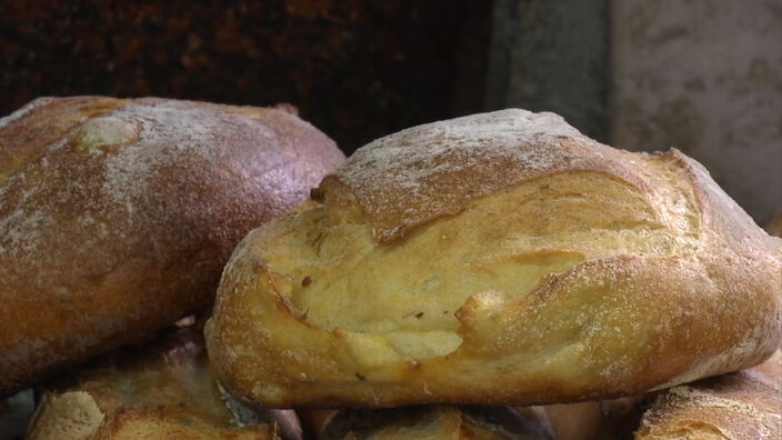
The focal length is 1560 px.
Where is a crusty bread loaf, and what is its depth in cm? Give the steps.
Pixel: (499, 275)
Opposite edges: (219, 297), (779, 252)
Size in the image = √((779 − 219)² + (297 − 252)²) = 562 px
Real size ≈ 27.0 cm
Distance = focal length × real size / size in the image = 1560 × 27.0 / 562 = 74.9 cm
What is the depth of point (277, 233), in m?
0.813
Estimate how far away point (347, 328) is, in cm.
74.4
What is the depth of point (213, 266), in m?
0.893
